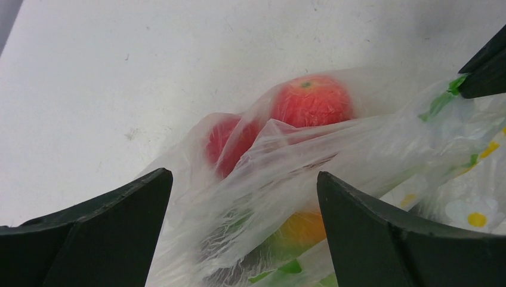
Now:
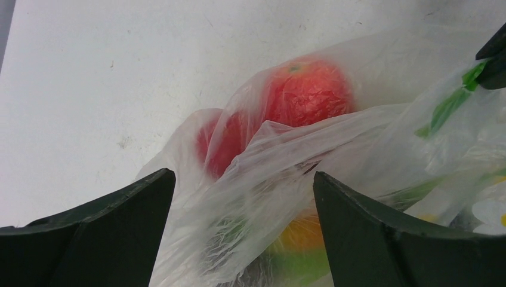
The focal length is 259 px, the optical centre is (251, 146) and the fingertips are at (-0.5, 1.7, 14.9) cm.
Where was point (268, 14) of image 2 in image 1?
[286, 25]
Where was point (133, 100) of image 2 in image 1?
[146, 93]
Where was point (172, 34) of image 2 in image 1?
[192, 34]
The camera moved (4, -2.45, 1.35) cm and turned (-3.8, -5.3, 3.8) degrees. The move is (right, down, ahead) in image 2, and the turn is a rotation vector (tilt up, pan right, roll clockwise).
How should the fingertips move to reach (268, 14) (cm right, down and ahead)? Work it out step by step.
Same point in image 1: (286, 25)
Lens distortion: small
Without the rotation = (286, 25) rotated by (3.8, 5.3, -3.8) degrees = (303, -2)
Shift in x = 303 - 268 = 35 px
Pixels from centre = 303 - 251 = 52 px
Depth = (focal length · move right - pixels from centre · move ahead) / shift = (259 · 4 - 52 · 1.35) / 35 = (1036 - 70.2) / 35 = 965.8 / 35 = 27.6 cm
Right of the camera = (x - centre x) · depth / focal length = (268 - 251) · 27.6 / 259 = 1.8 cm
Down from the camera = (y - centre y) · depth / focal length = (14 - 146) · 27.6 / 259 = -14.1 cm
From the fingertips = (right, down, depth) - fingertips = (1.8, -14.1, 27.6) - (-0.5, 1.7, 14.9) = (2.3, -15.8, 12.7) cm
Between the fingers? no
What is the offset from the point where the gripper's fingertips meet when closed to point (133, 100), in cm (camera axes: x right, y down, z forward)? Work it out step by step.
Same point in image 1: (146, 93)
Lens distortion: small
Without the rotation = (146, 93) rotated by (3.8, 5.3, -3.8) degrees = (168, 83)
Shift in x = 168 - 133 = 35 px
Pixels from centre = 168 - 251 = -83 px
Depth = (focal length · move right - pixels from centre · move ahead) / shift = (259 · 4 - (-83) · 1.35) / 35 = (1036 - (-112.05)) / 35 = 1148.05 / 35 = 32.8 cm
Right of the camera = (x - centre x) · depth / focal length = (133 - 251) · 32.8 / 259 = -14.9 cm
Down from the camera = (y - centre y) · depth / focal length = (100 - 146) · 32.8 / 259 = -5.8 cm
From the fingertips = (right, down, depth) - fingertips = (-14.9, -5.8, 32.8) - (-0.5, 1.7, 14.9) = (-14.4, -7.5, 17.9) cm
Between the fingers? no
